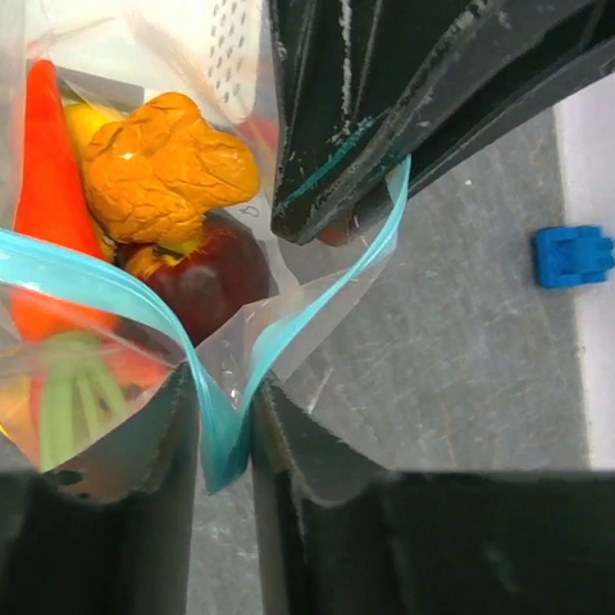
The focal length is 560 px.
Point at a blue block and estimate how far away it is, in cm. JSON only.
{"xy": [573, 254], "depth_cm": 51.1}
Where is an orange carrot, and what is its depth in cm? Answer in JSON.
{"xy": [48, 218], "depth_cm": 22.9}
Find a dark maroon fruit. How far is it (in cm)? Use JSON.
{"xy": [214, 276], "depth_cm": 23.2}
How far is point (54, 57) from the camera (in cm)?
27.5
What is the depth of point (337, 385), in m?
0.440
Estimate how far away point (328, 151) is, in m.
0.130
